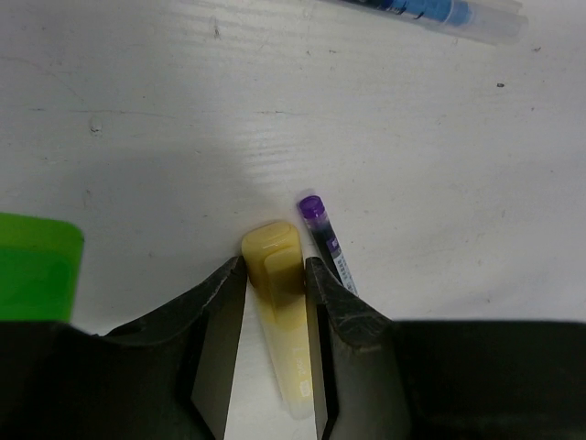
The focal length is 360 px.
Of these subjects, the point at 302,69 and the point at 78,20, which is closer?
the point at 78,20

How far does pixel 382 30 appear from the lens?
5.01 inches

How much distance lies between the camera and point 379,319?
8.2 centimetres

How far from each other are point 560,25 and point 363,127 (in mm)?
101

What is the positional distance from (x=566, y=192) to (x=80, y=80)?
247 millimetres

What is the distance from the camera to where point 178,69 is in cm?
11.0

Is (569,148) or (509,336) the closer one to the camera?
(509,336)

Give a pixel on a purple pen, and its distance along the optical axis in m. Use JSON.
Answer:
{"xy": [327, 248], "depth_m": 0.153}

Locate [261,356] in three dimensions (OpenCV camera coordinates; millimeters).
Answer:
(-12, 66, 178)

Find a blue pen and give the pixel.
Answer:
[430,12]

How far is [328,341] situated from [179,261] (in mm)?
91

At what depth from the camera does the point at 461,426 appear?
28 mm

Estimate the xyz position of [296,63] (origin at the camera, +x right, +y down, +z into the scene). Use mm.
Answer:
(3, -54, 122)

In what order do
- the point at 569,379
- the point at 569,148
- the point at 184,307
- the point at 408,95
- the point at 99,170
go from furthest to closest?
the point at 569,148, the point at 408,95, the point at 99,170, the point at 184,307, the point at 569,379

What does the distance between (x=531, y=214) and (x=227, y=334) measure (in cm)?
18.9

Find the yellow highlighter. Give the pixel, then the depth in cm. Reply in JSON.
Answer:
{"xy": [279, 321], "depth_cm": 15.5}

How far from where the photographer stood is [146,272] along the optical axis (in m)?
0.136

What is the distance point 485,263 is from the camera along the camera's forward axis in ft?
0.688

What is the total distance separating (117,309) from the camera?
0.139m

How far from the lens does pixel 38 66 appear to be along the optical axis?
9.8 centimetres

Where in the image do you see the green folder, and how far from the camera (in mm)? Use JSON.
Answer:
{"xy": [37, 266], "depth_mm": 121}
